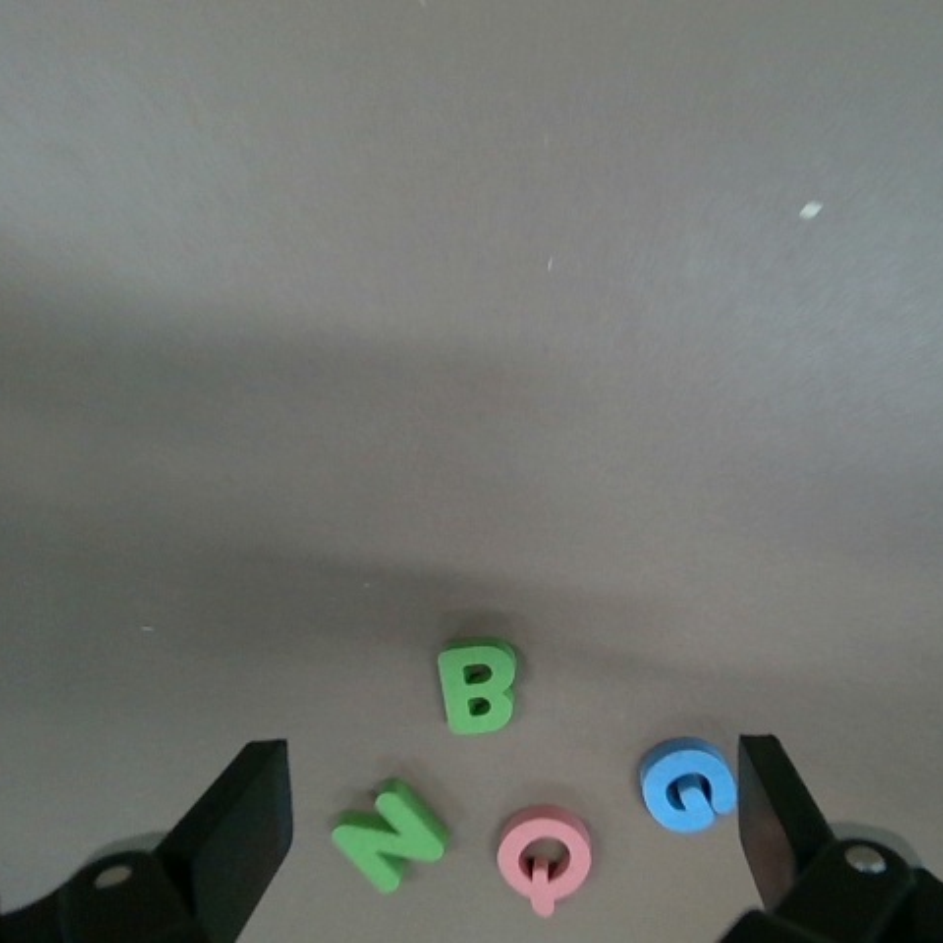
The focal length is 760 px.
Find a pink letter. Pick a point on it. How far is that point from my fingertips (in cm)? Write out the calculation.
Where the fingertips would meet: at (514, 751), depth: about 16.4 cm
Pink letter: at (541, 879), depth: about 26.5 cm
Forward = object depth - fingertip depth = 26.5 - 16.4 = 10.1 cm
Right of the fingertips: about 0.3 cm
Down from the fingertips: about 8.2 cm
Distance = sqrt(forward^2 + right^2 + down^2) = sqrt(10.1^2 + 0.3^2 + 8.2^2) = 13.0 cm
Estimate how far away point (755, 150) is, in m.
0.229
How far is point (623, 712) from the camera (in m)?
0.262
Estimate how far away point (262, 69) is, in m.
0.224
